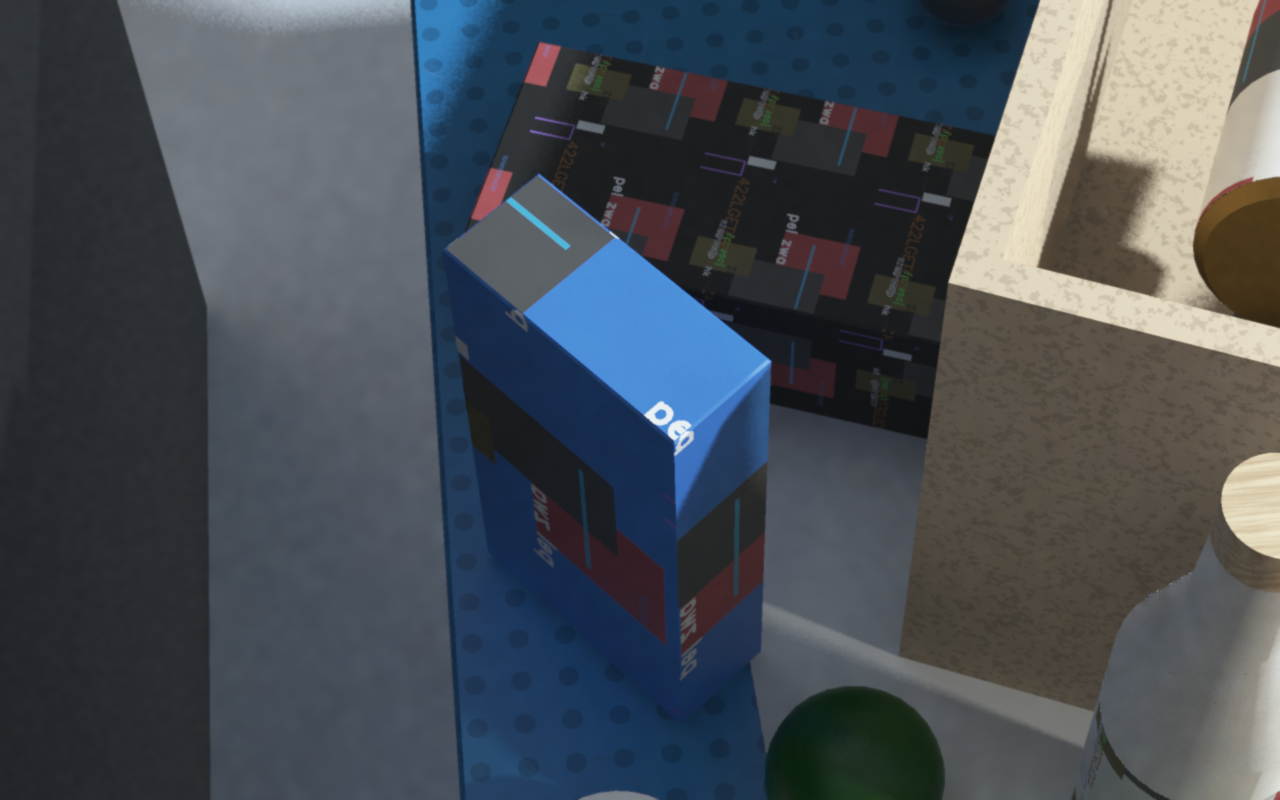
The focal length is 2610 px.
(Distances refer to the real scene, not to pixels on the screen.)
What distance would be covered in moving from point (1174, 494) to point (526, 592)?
9.76 inches

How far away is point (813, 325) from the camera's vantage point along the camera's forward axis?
34.53 inches

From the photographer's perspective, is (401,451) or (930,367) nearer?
(930,367)

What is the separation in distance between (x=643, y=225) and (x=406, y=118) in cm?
98.1

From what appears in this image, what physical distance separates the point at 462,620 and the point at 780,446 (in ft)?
0.422

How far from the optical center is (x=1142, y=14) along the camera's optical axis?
1.015m

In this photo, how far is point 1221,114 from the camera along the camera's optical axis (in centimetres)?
98.8

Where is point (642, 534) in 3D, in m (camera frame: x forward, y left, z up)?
(0.773, -0.001, -0.040)

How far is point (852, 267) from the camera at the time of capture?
34.75 inches

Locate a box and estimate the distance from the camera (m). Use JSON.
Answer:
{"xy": [614, 443], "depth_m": 0.742}

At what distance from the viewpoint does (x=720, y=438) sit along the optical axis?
2.398 feet

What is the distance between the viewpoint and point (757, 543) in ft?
2.647

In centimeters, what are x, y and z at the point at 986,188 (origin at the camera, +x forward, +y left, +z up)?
(70.3, -9.3, 5.7)

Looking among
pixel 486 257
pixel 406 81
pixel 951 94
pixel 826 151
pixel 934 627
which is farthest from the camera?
pixel 406 81

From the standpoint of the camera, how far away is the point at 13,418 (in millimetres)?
1113

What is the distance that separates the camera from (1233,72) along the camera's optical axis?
998 millimetres

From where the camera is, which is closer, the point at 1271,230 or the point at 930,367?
the point at 1271,230

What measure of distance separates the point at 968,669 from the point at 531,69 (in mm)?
263
